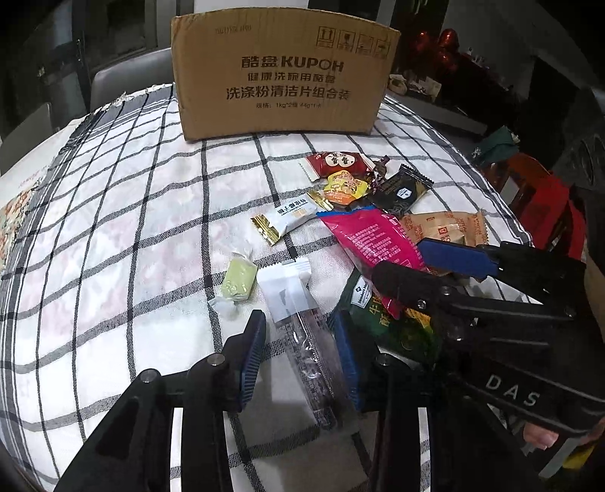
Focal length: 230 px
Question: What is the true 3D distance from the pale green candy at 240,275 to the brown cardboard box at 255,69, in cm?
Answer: about 19.6 cm

